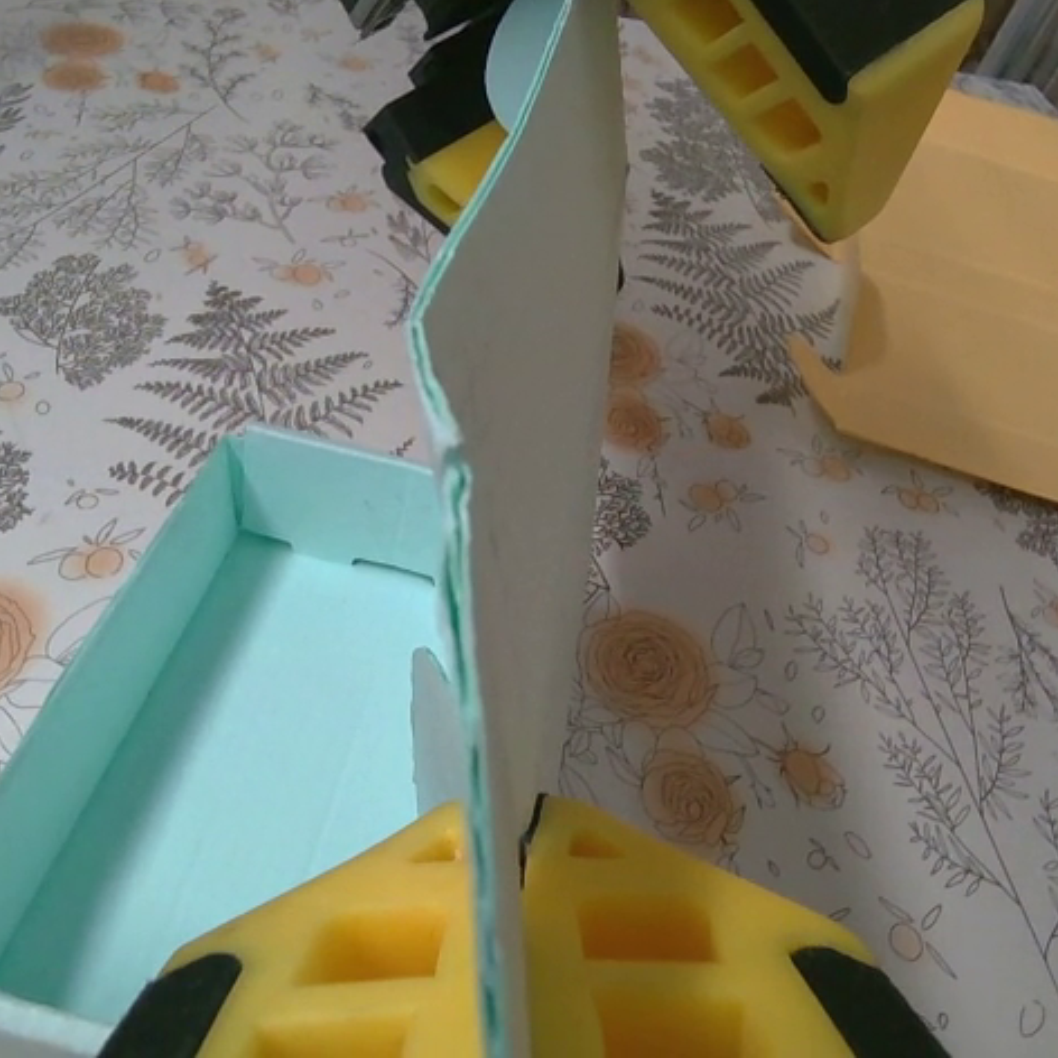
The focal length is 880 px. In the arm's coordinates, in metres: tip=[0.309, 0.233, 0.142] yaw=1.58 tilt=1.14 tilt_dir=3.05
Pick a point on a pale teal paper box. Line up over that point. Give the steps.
Pale teal paper box: at (254, 720)
Going straight down, the gripper lands at: (390, 1050)
Offset right in the image ≈ -0.040 m
Offset up in the image ≈ 0.073 m
Image right, in the arm's axes = (cos(yaw), sin(yaw)) = (cos(1.58), sin(1.58)) = (-0.009, 1.000)
Image up, in the arm's axes = (-sin(yaw), cos(yaw)) = (-1.000, -0.009)
Move = offset right * image right + offset up * image up = -0.040 * (-0.009, 1.000) + 0.073 * (-1.000, -0.009) = (-0.073, -0.041) m
Target = tip + move = (0.309, 0.233) + (-0.073, -0.041) = (0.236, 0.192) m
Distance to move = sqrt((-0.073)^2 + (-0.041)^2) = 0.084 m
Lined up before moving (within 0.02 m)? 0.084 >= 0.02, so no
